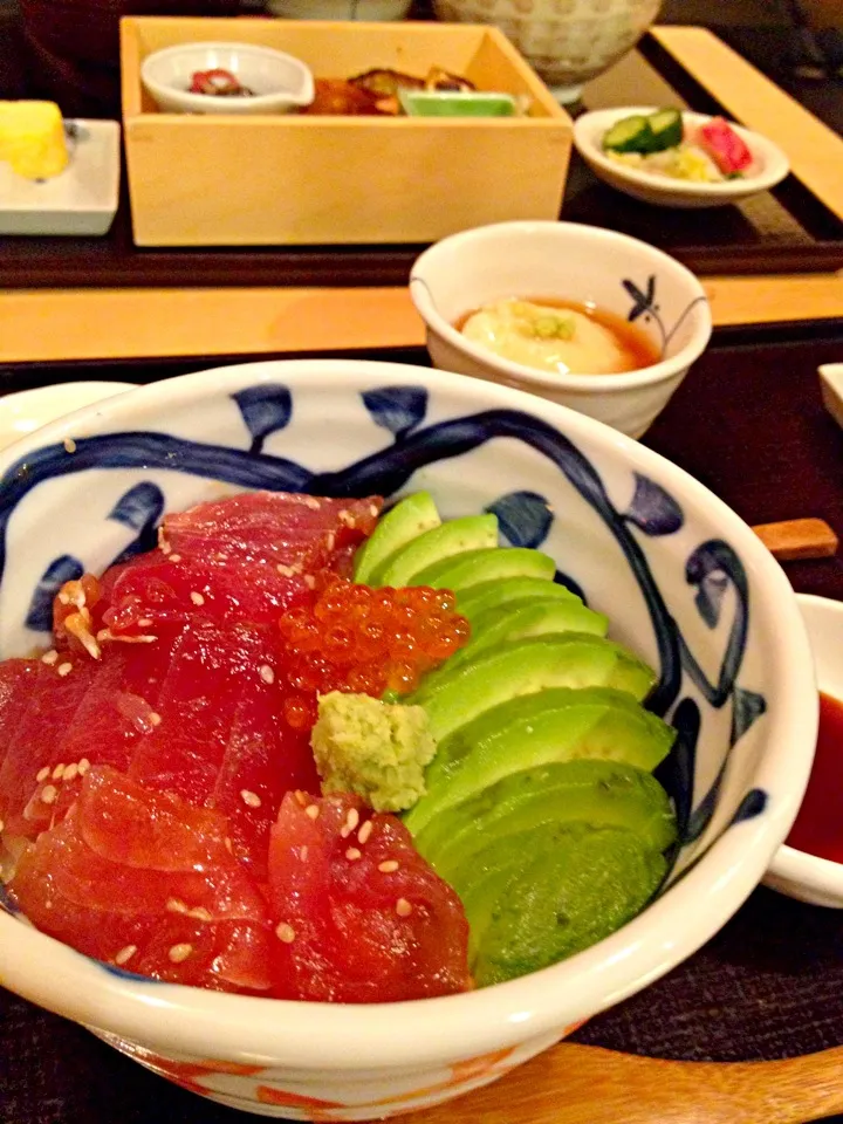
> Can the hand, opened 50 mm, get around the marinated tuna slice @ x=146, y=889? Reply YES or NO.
YES.
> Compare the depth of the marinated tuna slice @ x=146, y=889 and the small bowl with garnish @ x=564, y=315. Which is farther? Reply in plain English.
the small bowl with garnish
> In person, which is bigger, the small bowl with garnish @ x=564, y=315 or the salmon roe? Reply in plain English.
The small bowl with garnish is the larger one.
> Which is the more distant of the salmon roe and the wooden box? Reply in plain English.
The more distant is the wooden box.
